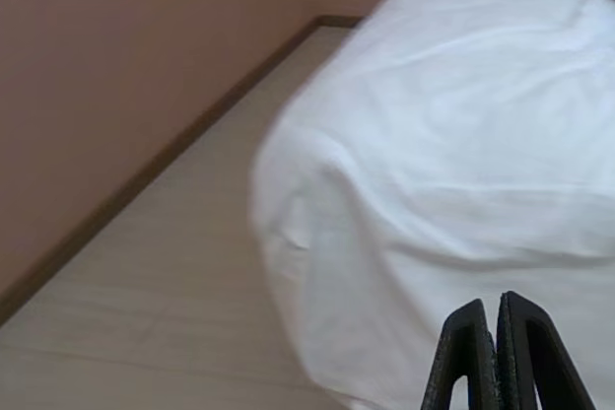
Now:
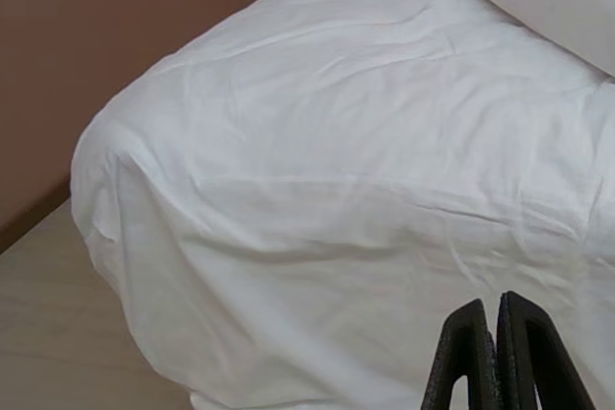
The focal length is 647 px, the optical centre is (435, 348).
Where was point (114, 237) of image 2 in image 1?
[306, 244]
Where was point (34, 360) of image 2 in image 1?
[120, 366]
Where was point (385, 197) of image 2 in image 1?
[608, 206]
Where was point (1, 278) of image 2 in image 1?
[75, 283]
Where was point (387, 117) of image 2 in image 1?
[598, 125]
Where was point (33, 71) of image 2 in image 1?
[100, 75]
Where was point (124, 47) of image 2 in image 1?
[180, 51]
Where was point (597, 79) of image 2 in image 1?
out of view
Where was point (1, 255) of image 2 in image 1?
[72, 260]
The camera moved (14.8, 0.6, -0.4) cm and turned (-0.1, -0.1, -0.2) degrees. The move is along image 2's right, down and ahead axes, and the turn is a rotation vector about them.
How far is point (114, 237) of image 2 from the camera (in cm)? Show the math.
Match in image 1: (306, 244)
Lens distortion: small
Without the rotation = (306, 244) rotated by (0.1, 0.1, 0.2) degrees = (308, 242)
Disparity in x = 308 - 114 = 194 px
Pixels from centre = 308 - 435 = -127 px
Depth = (focal length * move right - pixels from centre * move ahead) / disparity = (647 * 14.8 - (-127) * (-0.4)) / 194 = (9575.6 - 50.8) / 194 = 9524.8 / 194 = 49.1 cm
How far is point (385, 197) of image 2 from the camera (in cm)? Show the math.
Match in image 1: (608, 206)
Lens distortion: small
Without the rotation = (608, 206) rotated by (0.1, 0.1, 0.2) degrees = (610, 205)
Disparity in x = 610 - 385 = 225 px
Pixels from centre = 610 - 435 = 175 px
Depth = (focal length * move right - pixels from centre * move ahead) / disparity = (647 * 14.8 - 175 * (-0.4)) / 225 = (9575.6 - (-70)) / 225 = 9645.6 / 225 = 42.9 cm
